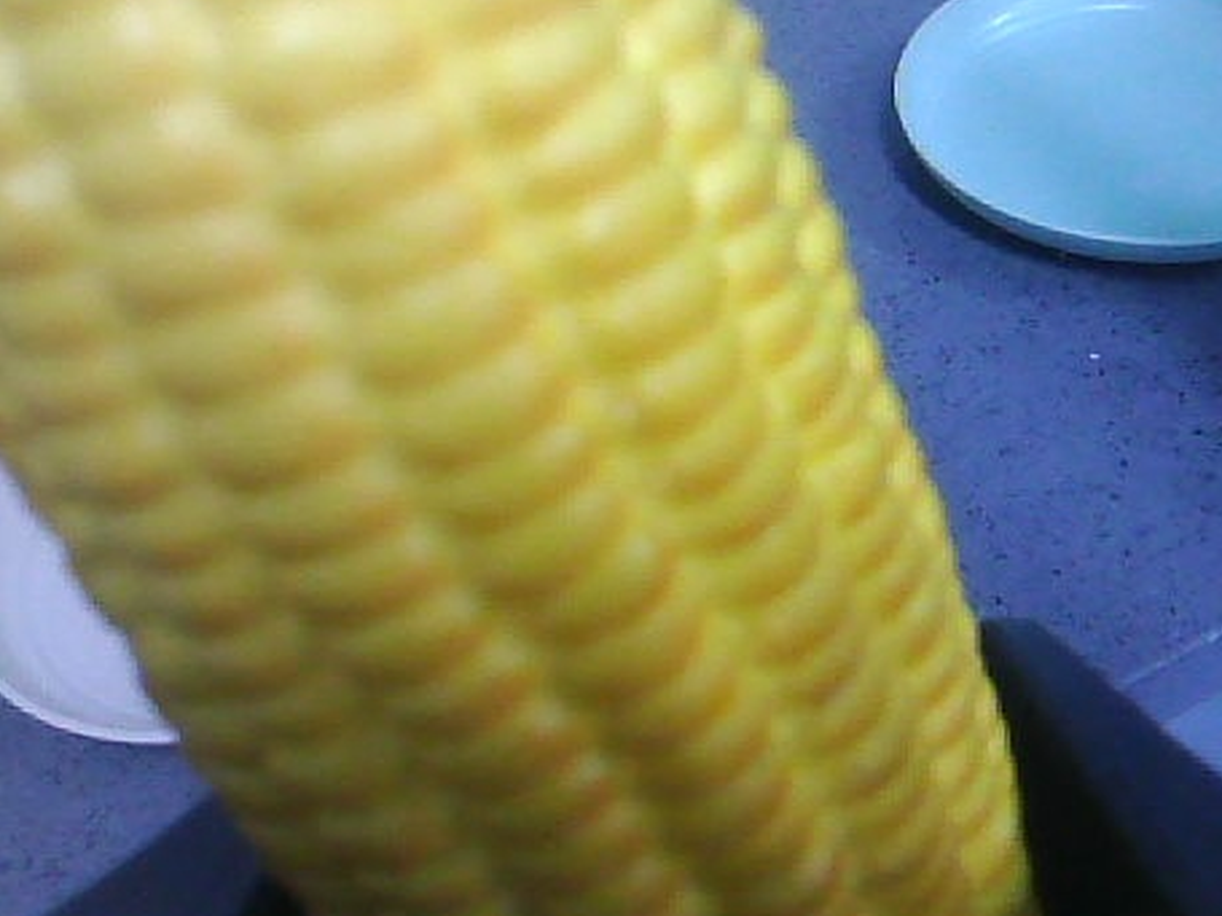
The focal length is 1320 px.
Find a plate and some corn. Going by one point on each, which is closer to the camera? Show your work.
Plate: pixel (1123, 103), depth: about 56.4 cm
Corn: pixel (347, 210), depth: about 6.0 cm
Comparison: 6.0 < 56.4
Answer: corn
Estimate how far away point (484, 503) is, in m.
0.07
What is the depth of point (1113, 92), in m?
0.57
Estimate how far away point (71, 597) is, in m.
0.44
